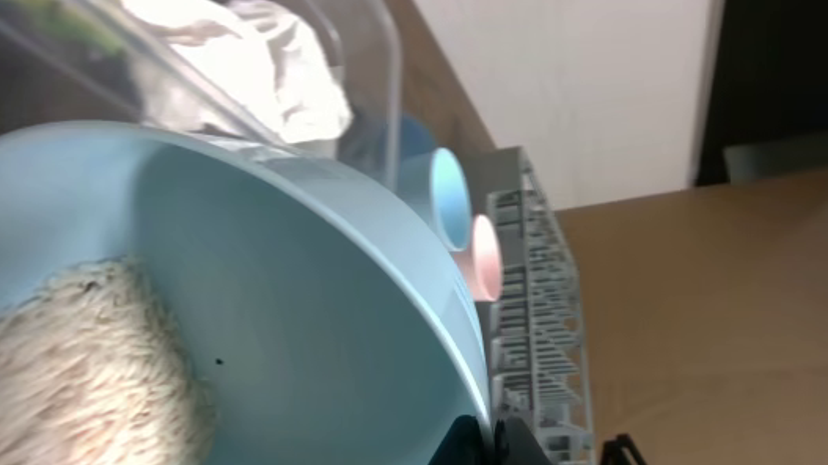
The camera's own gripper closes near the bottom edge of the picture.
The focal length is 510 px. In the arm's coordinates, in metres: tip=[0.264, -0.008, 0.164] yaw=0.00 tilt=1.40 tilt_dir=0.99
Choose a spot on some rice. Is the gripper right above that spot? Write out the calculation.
Rice: at (93, 402)
Spot straight below the gripper: (78, 459)
Offset right in the picture ≈ -0.003 m
Offset up in the picture ≈ 0.013 m
Picture right, in the arm's axes = (cos(yaw), sin(yaw)) = (cos(0.00), sin(0.00)) = (1.000, 0.000)
Picture up, in the arm's axes = (-sin(yaw), cos(yaw)) = (0.000, 1.000)
Move = offset right · picture right + offset up · picture up = -0.003 · (1.000, 0.000) + 0.013 · (0.000, 1.000) = (-0.003, 0.013) m
Target = tip + move = (0.264, -0.008) + (-0.003, 0.013) = (0.261, 0.005) m
Distance to move = √((-0.003)² + 0.013²) = 0.013 m
Lined up (within 0.02 m)? 0.013 < 0.02, so yes
